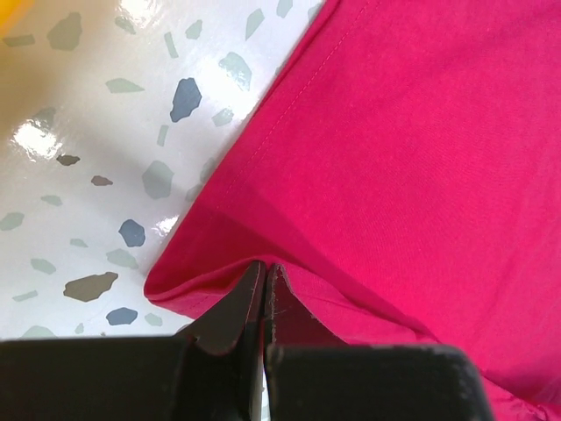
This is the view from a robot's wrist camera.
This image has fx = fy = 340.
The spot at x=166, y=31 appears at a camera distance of 5.9 in.
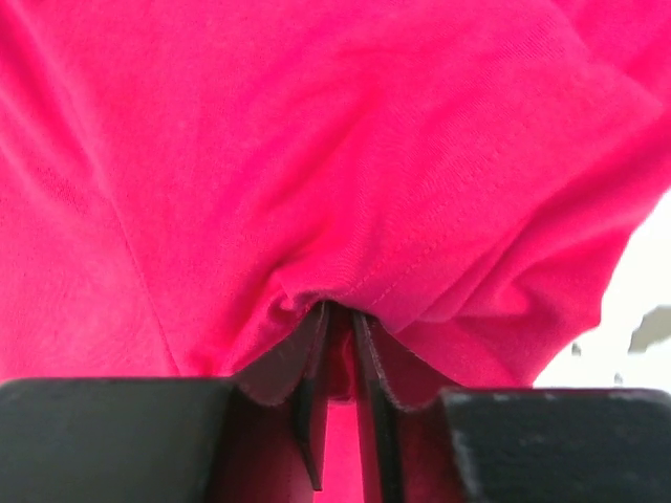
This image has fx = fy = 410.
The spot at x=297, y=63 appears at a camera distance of 4.9 in.
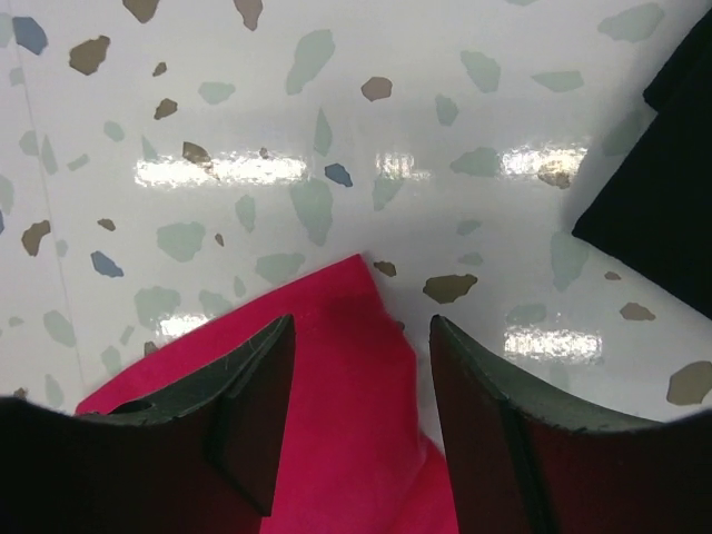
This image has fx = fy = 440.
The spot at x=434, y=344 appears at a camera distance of 5.8 in.
